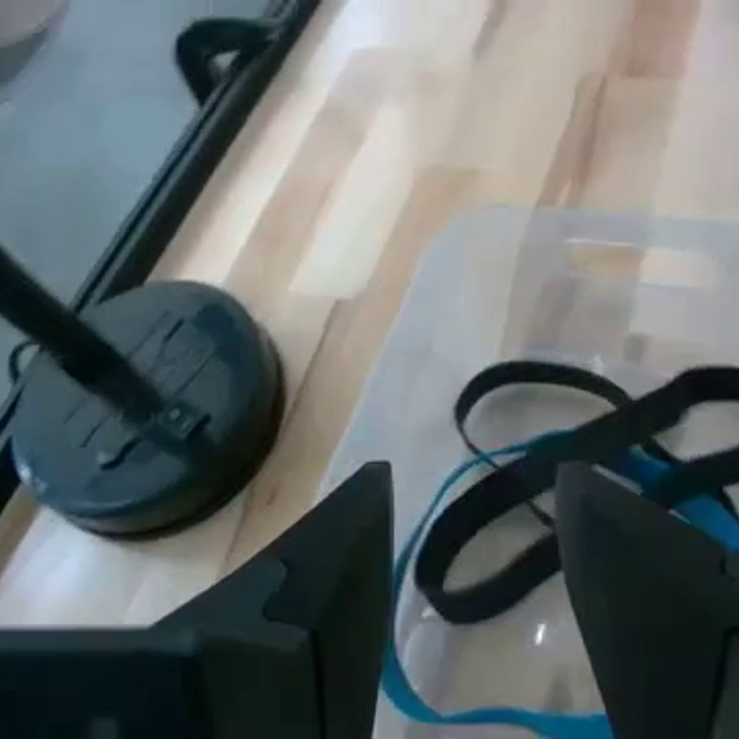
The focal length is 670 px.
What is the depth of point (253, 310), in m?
0.354
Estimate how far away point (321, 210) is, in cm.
38.1
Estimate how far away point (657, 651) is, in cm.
7.2
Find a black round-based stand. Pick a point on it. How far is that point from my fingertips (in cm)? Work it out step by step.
Where the fingertips would meet: at (478, 492), depth ~ 11.0 cm
Black round-based stand: at (130, 481), depth ~ 27.8 cm
Ahead = object depth - fingertip depth = 27.8 - 11.0 = 16.8 cm
Right of the fingertips ~ -13.0 cm
Down from the fingertips ~ 2.5 cm
Total distance = sqrt(ahead**2 + right**2 + down**2) = sqrt(16.8**2 + (-13.0)**2 + 2.5**2) = 21.4 cm
